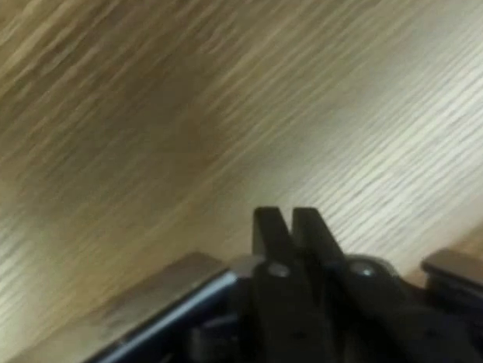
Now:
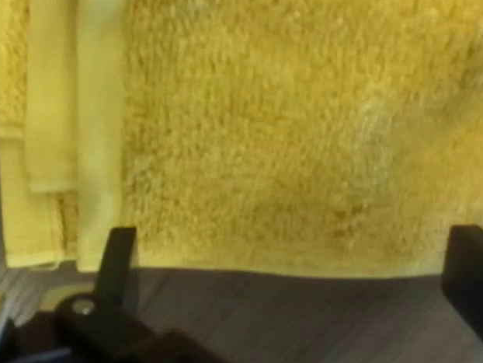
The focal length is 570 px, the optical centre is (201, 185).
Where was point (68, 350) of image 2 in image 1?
on the gripper
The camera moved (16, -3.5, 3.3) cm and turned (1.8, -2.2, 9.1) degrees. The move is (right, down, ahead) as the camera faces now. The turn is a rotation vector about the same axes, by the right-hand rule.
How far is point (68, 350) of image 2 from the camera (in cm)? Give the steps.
Match in image 1: it moves with the camera, so can't triangulate
Depth ≈ 10.7 cm
